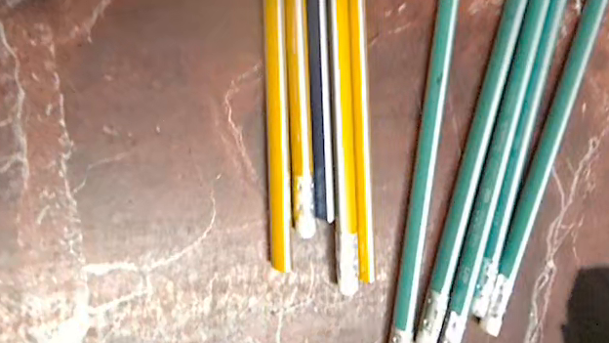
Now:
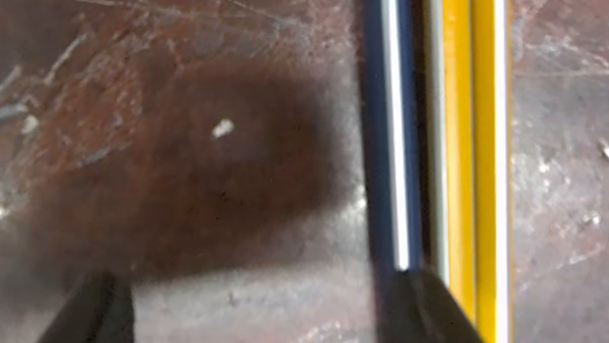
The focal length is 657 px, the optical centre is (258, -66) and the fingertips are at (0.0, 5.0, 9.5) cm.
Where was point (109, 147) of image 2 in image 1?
out of view
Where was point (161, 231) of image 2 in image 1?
out of view
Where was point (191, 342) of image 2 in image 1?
[206, 57]
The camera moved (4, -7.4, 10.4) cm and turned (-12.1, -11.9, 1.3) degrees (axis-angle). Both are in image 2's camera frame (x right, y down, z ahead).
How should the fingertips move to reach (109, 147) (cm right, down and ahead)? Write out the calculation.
Same point in image 1: out of view, so can't triangulate
Depth by eye ≈ 10.6 cm
Right of the camera ≈ -2.4 cm
Down from the camera ≈ 3.2 cm
Offset = (right, down, depth) - fingertips = (-2.4, 3.2, 10.6) - (0.0, 5.0, 9.5) = (-2.4, -1.8, 1.1) cm
Would closing now pinch that exact spot? no
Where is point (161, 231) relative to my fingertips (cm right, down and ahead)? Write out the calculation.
Same point in image 1: out of view, so can't triangulate
Depth by eye ≈ 10.9 cm
Right of the camera ≈ -1.6 cm
Down from the camera ≈ 4.6 cm
Offset = (right, down, depth) - fingertips = (-1.6, 4.6, 10.9) - (0.0, 5.0, 9.5) = (-1.6, -0.4, 1.4) cm
Would closing now pinch that exact spot? maybe
